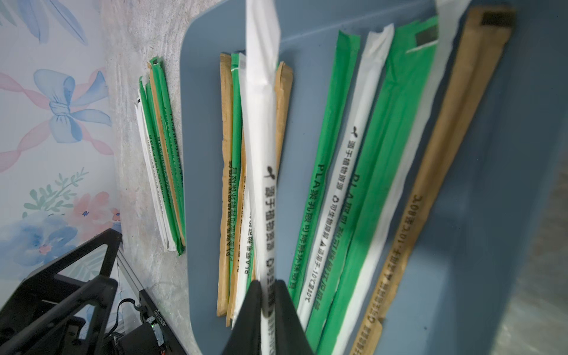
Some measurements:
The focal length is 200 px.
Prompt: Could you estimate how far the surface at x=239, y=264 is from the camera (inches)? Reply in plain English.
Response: About 7.3 inches from the camera.

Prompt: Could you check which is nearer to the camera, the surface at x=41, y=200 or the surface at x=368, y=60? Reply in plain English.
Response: Looks like the surface at x=368, y=60.

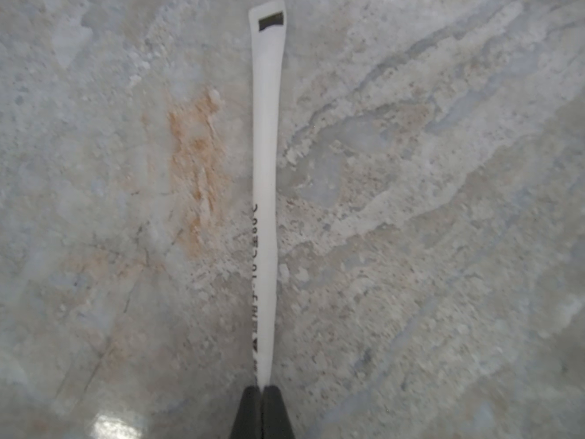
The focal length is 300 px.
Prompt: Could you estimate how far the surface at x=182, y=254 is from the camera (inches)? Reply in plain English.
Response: About 3.9 inches from the camera.

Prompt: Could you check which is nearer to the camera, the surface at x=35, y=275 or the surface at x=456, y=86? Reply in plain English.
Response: Looks like the surface at x=35, y=275.

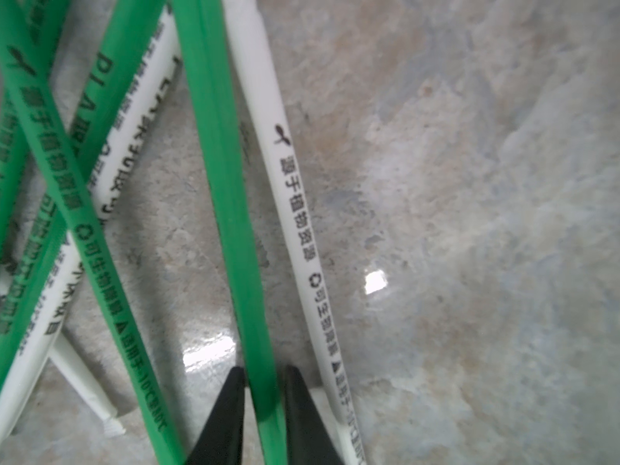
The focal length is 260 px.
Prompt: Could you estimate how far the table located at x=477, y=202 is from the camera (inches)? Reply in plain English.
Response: About 3.2 inches from the camera.

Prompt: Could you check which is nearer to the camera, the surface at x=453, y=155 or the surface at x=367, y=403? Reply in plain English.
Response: Looks like the surface at x=453, y=155.

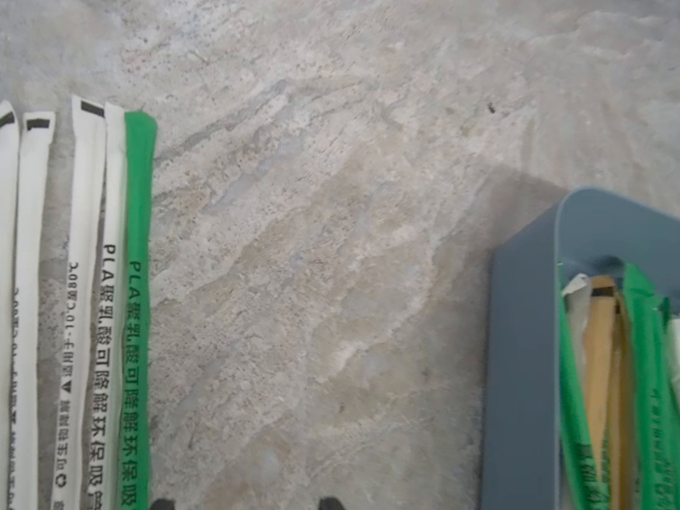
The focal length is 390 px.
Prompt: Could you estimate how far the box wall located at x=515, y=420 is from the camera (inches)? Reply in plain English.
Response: About 6.7 inches from the camera.

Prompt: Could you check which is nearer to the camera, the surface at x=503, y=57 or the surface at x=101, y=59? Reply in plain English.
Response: Looks like the surface at x=101, y=59.

